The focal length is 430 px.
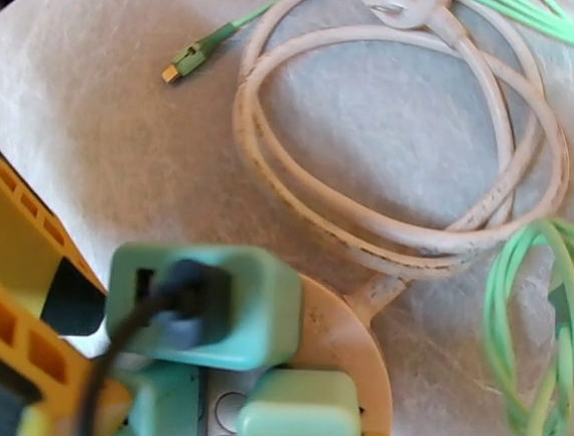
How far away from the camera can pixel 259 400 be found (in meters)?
0.08

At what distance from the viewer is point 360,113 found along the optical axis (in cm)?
16.4

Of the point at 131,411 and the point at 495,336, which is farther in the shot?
the point at 495,336

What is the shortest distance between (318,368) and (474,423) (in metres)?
0.07

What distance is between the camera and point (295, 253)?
160mm

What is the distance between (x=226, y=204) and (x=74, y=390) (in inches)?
4.40

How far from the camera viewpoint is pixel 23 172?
0.633 ft

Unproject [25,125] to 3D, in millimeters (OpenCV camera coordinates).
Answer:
(-147, -53, 199)

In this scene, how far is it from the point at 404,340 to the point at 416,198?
5.3 centimetres

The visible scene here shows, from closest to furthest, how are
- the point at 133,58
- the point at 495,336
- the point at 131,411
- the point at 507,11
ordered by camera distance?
the point at 131,411 < the point at 495,336 < the point at 507,11 < the point at 133,58

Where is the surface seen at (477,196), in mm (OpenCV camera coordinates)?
(73, -8, 151)

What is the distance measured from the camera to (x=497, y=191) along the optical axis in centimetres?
14.4

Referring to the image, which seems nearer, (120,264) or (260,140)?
(120,264)

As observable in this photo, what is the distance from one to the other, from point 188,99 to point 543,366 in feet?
0.61

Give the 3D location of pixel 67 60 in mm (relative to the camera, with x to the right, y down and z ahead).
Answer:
(-122, -88, 201)

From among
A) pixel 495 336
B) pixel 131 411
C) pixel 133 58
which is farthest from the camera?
pixel 133 58

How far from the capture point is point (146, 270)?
89mm

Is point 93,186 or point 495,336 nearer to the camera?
point 495,336

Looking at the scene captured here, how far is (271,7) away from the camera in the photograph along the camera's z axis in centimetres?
18.0

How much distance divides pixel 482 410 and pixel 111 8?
10.52 inches

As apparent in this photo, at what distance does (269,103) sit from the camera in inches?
6.78

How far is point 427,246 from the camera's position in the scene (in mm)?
143
